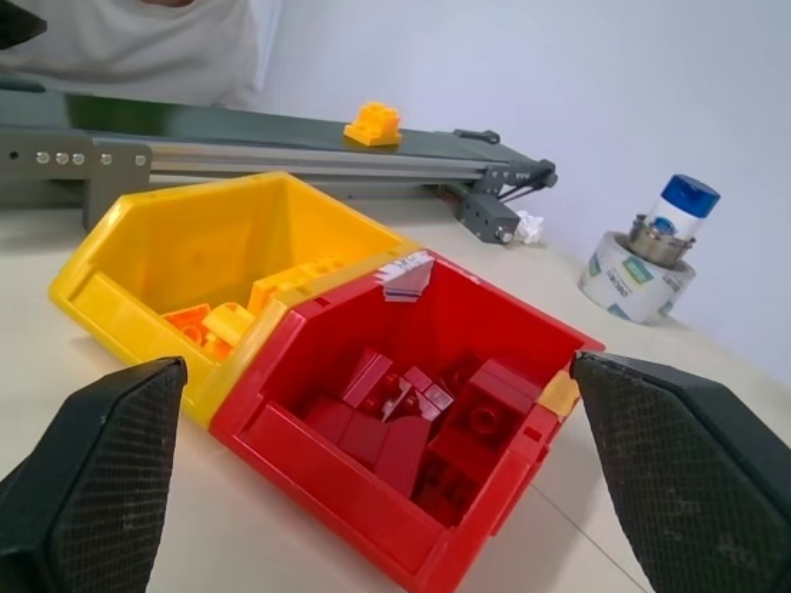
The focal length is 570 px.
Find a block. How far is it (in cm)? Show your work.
Position in the image: (376, 127)
Endpoints: (348, 125), (398, 125)
Size in pixels = 398 − 348 = 50 px
True size ≈ 5.1 cm
Depth = focal length × true size / size in pixels = 570 × 5.1 / 50 = 58.1 cm
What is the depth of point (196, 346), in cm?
24.3
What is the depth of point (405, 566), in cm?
19.5
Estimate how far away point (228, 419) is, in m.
0.228
